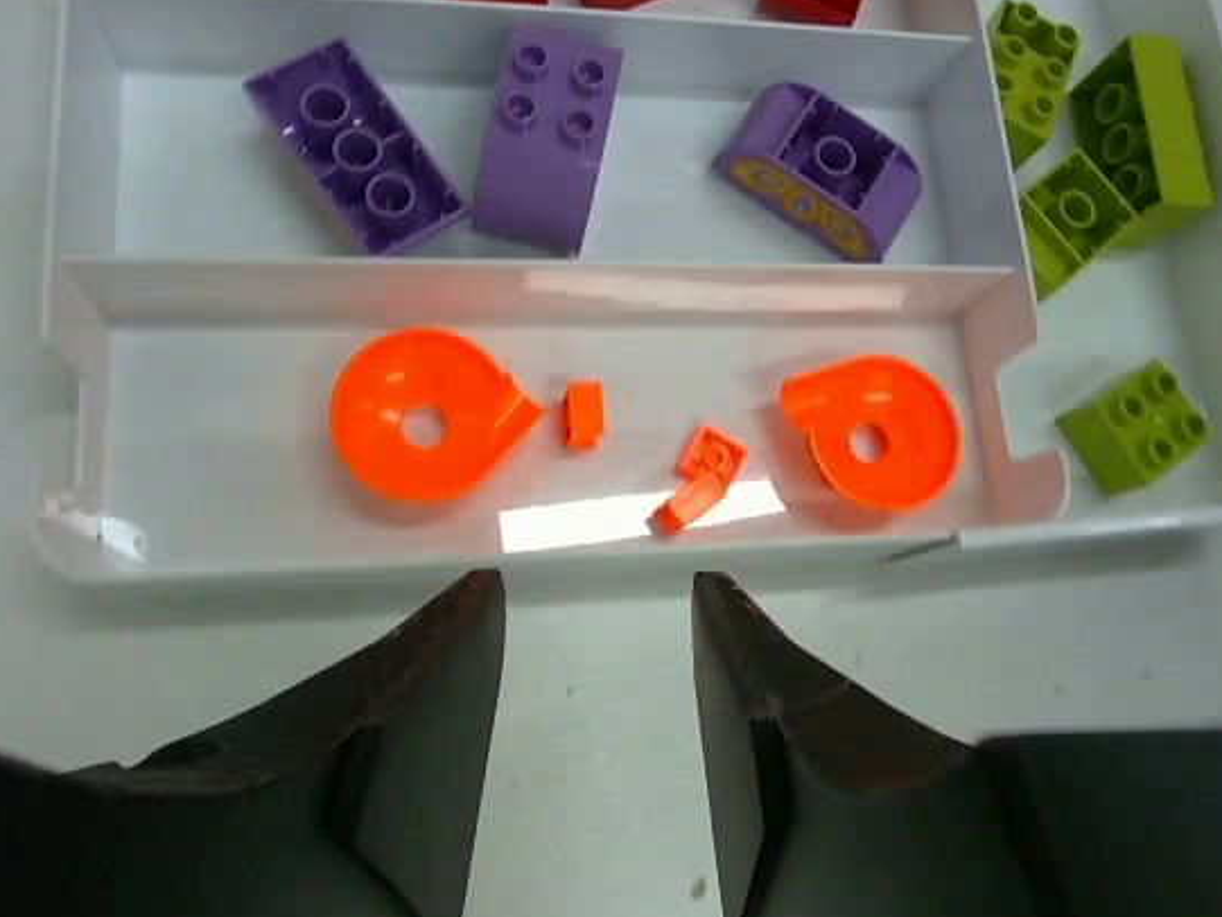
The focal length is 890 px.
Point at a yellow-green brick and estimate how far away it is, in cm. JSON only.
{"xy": [1132, 109], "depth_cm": 30.0}
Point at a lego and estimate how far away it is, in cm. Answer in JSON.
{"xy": [1139, 430], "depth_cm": 27.7}
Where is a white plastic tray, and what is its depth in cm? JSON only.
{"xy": [211, 301], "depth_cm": 23.5}
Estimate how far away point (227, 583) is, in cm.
21.8
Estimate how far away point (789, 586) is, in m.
0.264
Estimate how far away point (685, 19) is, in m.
0.258
